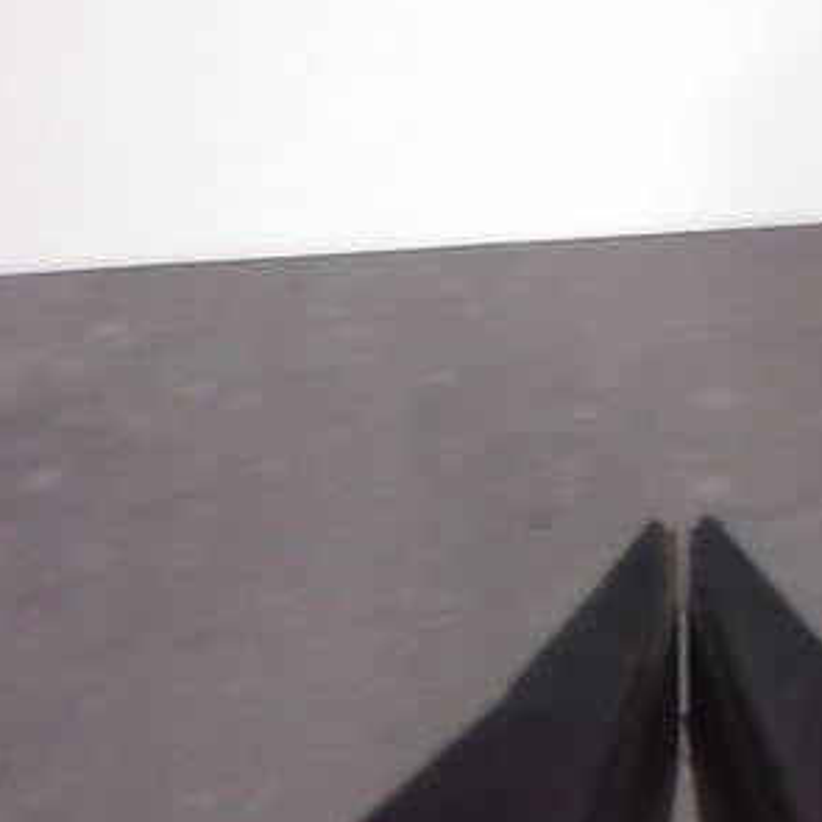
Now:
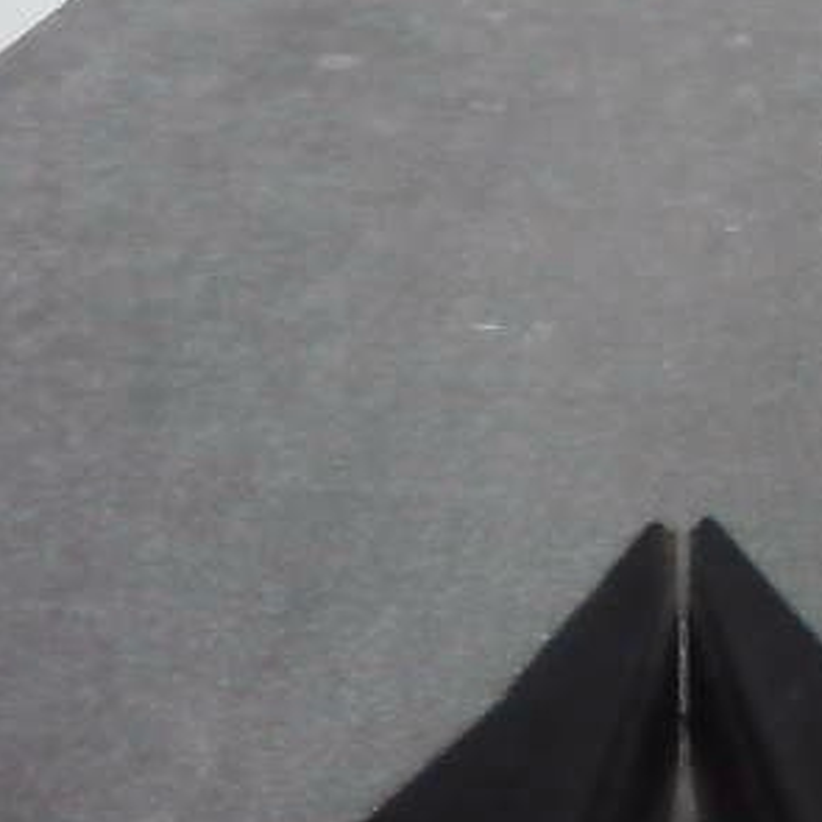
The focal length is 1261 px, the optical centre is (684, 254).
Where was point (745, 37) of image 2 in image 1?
[445, 369]
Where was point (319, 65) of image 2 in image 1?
[27, 486]
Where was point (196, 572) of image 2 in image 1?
out of view
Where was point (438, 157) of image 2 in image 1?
[157, 581]
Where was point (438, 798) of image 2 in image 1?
on the gripper
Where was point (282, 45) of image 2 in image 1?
out of view
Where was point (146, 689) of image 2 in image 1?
out of view
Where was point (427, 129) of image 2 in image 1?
[144, 548]
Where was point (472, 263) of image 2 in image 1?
[199, 708]
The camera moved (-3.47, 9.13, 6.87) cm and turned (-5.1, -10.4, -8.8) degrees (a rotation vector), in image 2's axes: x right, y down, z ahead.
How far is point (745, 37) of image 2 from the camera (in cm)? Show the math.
Same point in image 1: (445, 369)
Lens distortion: small
Corrected for the turn = (445, 369) rotated by (5.1, 10.4, 8.8) degrees = (670, 236)
Shift in y = 236 - 37 = 199 px
Pixels from centre = 236 - 254 = -18 px
Depth = (focal length * move down - pixels from centre * move ahead) / shift = (1261 * 9.13 - (-18) * 6.87) / 199 = (11512.93 - (-123.66)) / 199 = 11636.59 / 199 = 58.5 cm
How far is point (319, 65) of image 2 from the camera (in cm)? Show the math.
Same point in image 1: (27, 486)
Lens distortion: small
Corrected for the turn = (27, 486) rotated by (5.1, 10.4, 8.8) degrees = (283, 281)
Shift in y = 281 - 65 = 216 px
Pixels from centre = 281 - 254 = 27 px
Depth = (focal length * move down - pixels from centre * move ahead) / shift = (1261 * 9.13 - 27 * 6.87) / 216 = (11512.93 - 185.49) / 216 = 11327.44 / 216 = 52.4 cm
